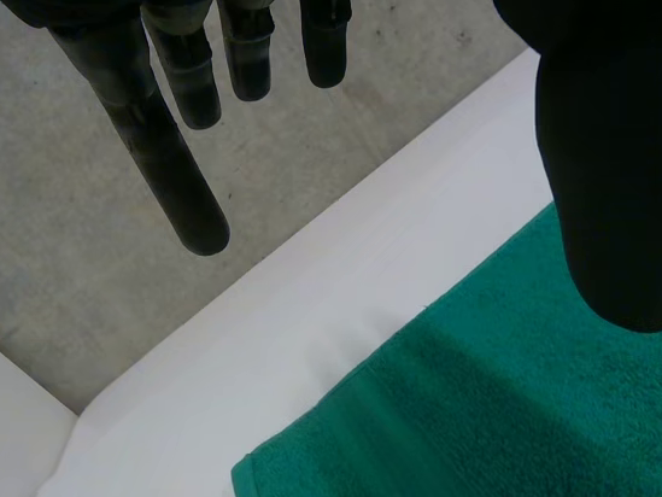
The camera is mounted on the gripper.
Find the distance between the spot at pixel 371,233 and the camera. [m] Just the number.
0.500
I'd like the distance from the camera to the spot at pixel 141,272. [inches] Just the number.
25.5
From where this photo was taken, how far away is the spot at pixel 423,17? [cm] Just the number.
69.2
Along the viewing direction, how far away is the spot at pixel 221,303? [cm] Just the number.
64.3
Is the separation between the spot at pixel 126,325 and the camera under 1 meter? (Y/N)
Y
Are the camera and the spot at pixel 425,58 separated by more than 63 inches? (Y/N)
N
